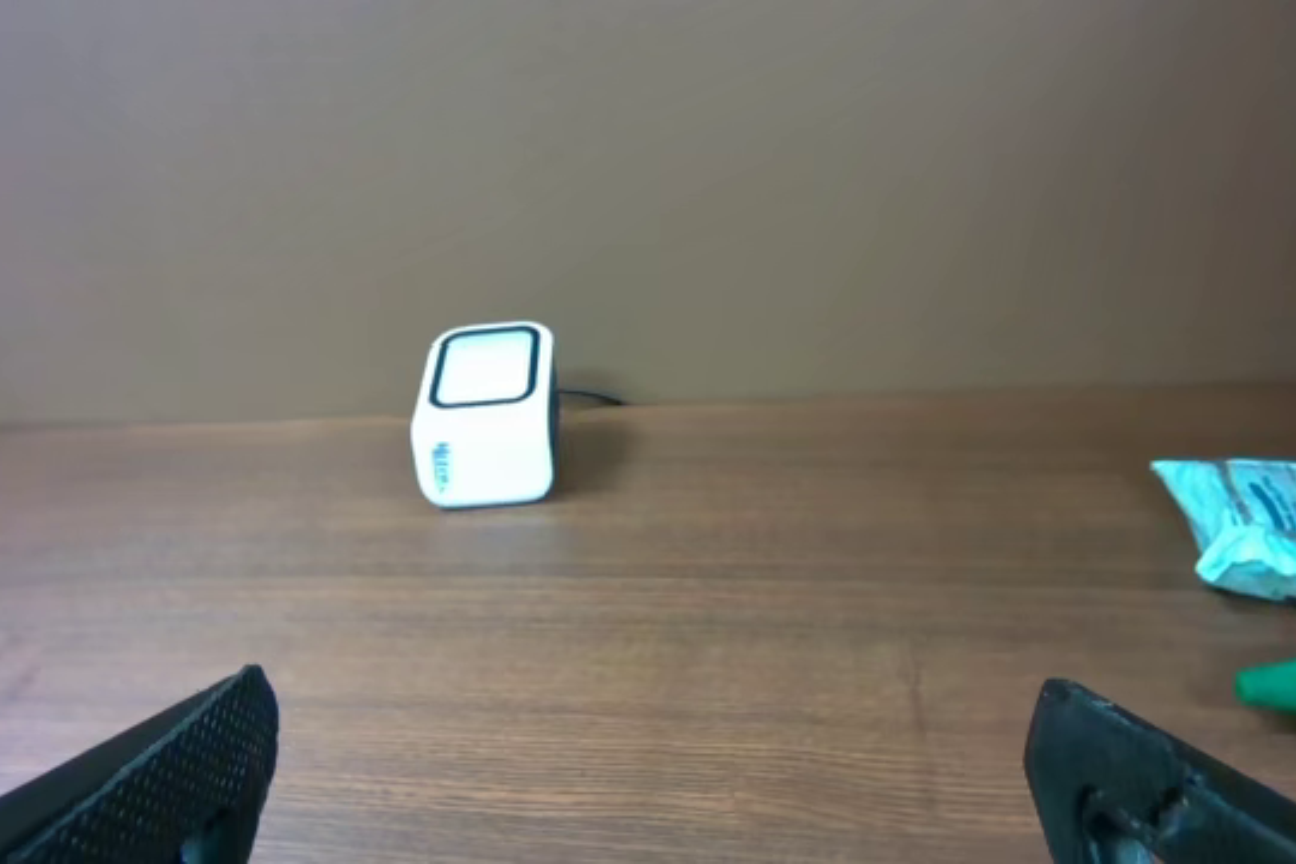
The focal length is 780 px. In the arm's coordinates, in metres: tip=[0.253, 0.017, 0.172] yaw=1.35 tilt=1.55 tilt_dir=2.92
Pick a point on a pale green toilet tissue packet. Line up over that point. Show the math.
Pale green toilet tissue packet: at (1280, 548)
Spot straight below the gripper: below the image
Error right in the image ≈ 0.280 m
Error up in the image ≈ 0.230 m
Image right, in the arm's axes = (cos(yaw), sin(yaw)) = (cos(1.35), sin(1.35)) = (0.219, 0.976)
Image up, in the arm's axes = (-sin(yaw), cos(yaw)) = (-0.976, 0.219)
Move = error right × image right + error up × image up = 0.280 × (0.219, 0.976) + 0.230 × (-0.976, 0.219) = (-0.163, 0.324) m
Goal = tip + move = (0.253, 0.017) + (-0.163, 0.324) = (0.090, 0.341) m
Distance to move = √((-0.163)² + 0.324²) = 0.363 m
Already lined up (within 0.02 m)? 0.363 ≥ 0.02, so no
